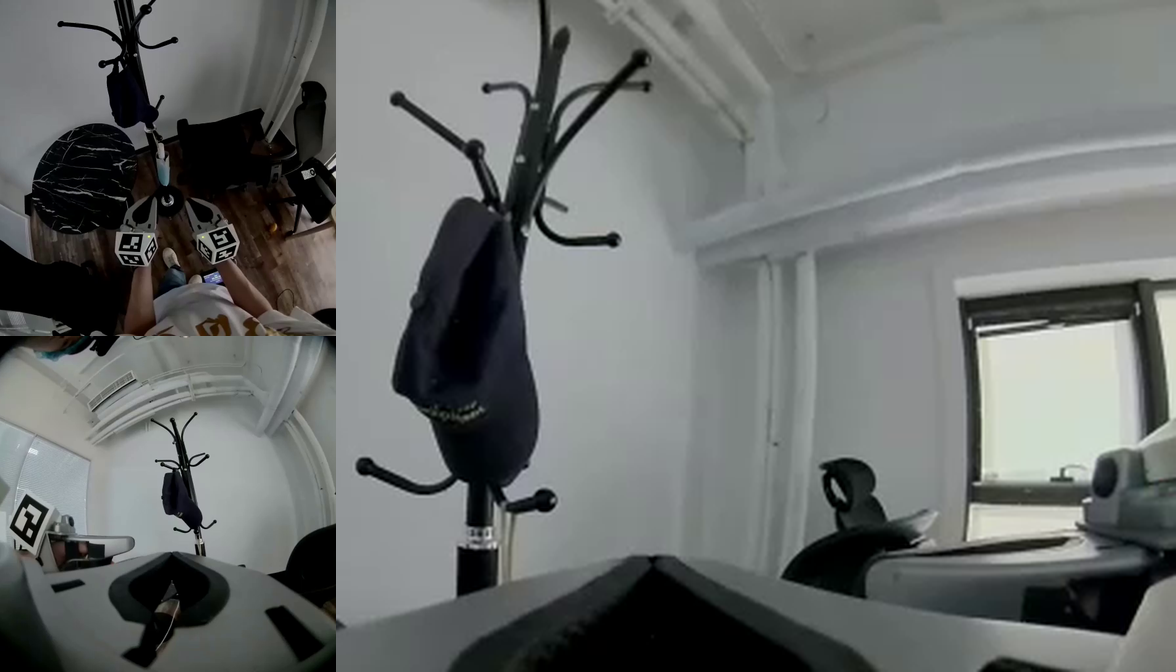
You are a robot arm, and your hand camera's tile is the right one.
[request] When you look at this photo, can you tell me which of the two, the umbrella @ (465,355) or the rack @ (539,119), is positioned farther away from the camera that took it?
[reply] the rack
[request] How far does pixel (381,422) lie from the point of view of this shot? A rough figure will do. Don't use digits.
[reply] five hundred sixty-seven millimetres
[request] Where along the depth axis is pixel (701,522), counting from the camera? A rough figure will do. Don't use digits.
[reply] one thousand six hundred six millimetres
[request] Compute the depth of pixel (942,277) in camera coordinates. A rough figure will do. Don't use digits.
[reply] one thousand six hundred ninety-one millimetres
